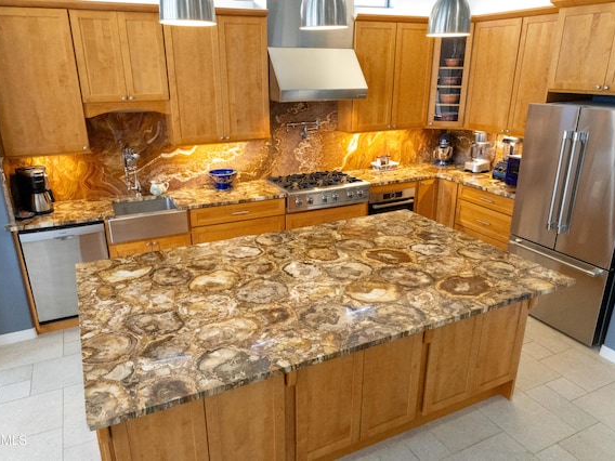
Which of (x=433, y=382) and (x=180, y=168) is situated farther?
(x=180, y=168)

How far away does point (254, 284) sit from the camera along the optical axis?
233 centimetres

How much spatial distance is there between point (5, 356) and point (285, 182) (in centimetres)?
282

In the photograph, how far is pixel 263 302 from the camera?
7.04 feet

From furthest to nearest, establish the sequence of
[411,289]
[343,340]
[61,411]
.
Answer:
1. [61,411]
2. [411,289]
3. [343,340]

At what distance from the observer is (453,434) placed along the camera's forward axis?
263 centimetres

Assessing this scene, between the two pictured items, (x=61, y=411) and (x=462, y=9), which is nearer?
(x=462, y=9)

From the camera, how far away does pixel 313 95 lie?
415 centimetres

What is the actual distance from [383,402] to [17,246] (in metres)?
2.94

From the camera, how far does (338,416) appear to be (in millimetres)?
2261

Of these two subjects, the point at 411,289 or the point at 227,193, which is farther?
the point at 227,193

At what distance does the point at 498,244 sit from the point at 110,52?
12.6ft

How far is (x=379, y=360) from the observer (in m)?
2.28

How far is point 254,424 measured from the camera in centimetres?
201

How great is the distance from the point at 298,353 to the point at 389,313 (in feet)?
1.70

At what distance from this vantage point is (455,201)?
15.7 feet

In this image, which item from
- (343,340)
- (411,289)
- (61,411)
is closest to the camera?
(343,340)

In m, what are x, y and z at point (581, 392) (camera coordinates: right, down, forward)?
(1.85, 1.09, 3.03)

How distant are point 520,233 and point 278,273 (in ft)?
8.12

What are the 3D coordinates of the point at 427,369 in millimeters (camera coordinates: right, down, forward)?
(658, 766, 2457)

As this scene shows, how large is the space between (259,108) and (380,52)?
1420mm

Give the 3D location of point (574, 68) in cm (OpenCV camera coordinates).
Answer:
(208, -126, 351)

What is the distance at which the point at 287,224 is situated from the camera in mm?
4294
